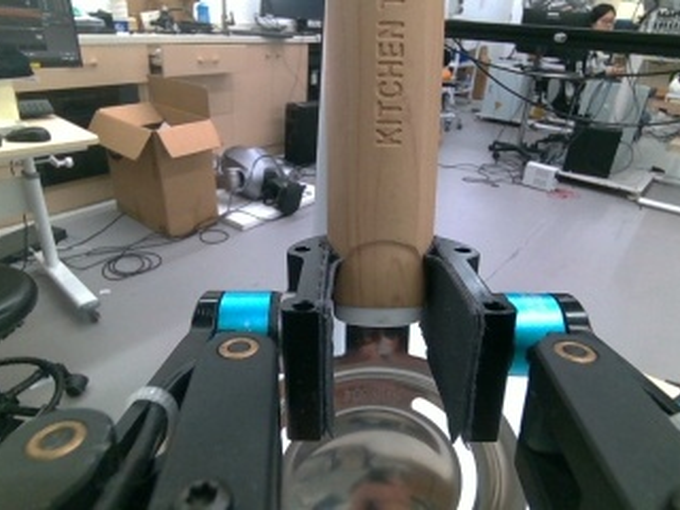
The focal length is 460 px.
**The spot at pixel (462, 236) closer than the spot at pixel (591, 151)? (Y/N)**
Y

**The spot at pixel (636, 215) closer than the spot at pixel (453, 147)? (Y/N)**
Y

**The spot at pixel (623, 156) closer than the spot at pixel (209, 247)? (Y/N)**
N

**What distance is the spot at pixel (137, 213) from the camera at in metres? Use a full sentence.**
The range from the camera to the spot at pixel (137, 213) is 2.28 meters.

